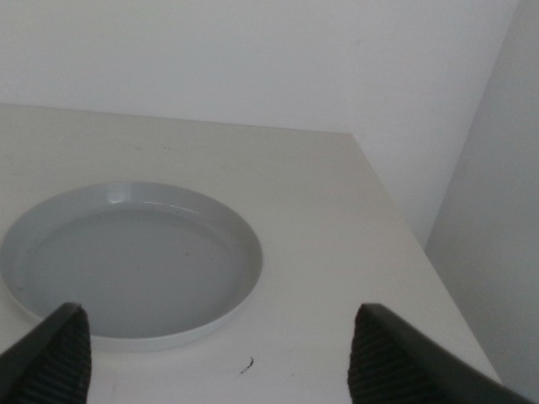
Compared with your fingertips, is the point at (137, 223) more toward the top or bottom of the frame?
top
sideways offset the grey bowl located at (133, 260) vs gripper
58 mm left
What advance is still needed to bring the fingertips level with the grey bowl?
253 mm
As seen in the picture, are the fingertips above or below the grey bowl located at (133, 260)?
below
